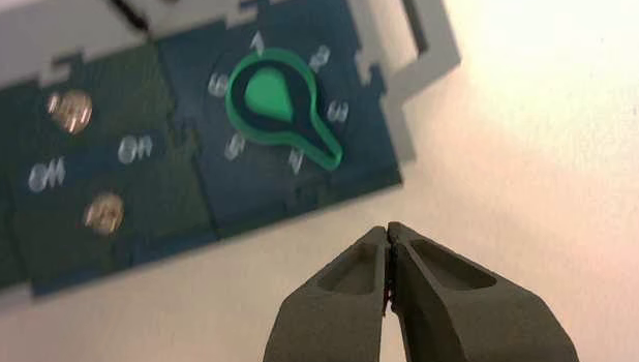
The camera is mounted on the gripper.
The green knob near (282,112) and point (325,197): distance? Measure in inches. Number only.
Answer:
1.9
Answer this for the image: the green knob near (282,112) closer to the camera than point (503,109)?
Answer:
Yes
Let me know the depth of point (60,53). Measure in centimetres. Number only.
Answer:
23.0
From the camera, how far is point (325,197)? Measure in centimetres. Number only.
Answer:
22.4
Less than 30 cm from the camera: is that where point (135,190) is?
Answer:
Yes
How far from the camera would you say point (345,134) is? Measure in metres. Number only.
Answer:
0.221
